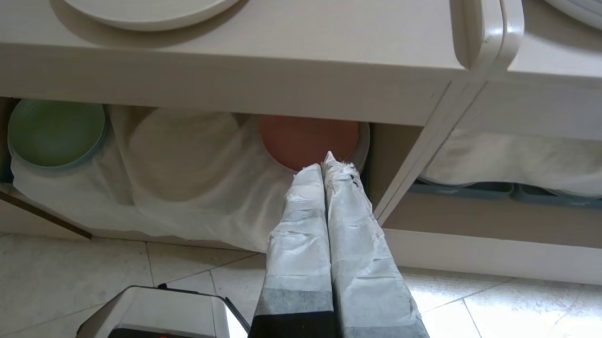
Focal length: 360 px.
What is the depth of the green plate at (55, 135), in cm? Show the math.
Physical span ≈ 20.9 cm
Edge pixels: (7, 133), (104, 139)
Span in the image = √((104 − 7)² + (139 − 133)²) = 97 px
Depth = focal length × physical span ÷ span in the image = 360 × 20.9 ÷ 97 = 77.6 cm
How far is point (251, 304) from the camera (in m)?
1.074
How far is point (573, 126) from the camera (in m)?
0.356
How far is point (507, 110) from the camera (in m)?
0.335
